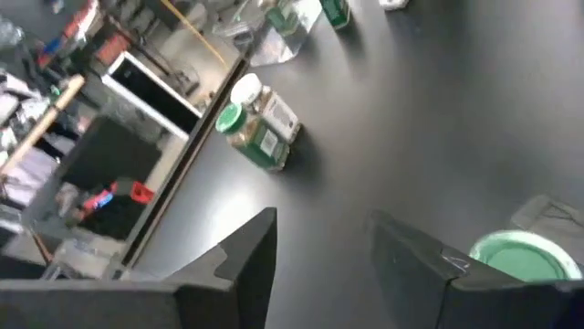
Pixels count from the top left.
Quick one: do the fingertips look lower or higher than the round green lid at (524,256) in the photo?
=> The fingertips are higher in the photo.
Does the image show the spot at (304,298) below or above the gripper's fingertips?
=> The spot at (304,298) appears below the gripper's fingertips in the image.
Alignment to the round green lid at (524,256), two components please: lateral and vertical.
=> About 0.101 m to the right and 0.034 m down.
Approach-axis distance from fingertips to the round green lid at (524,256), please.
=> Approx. 0.023 m.
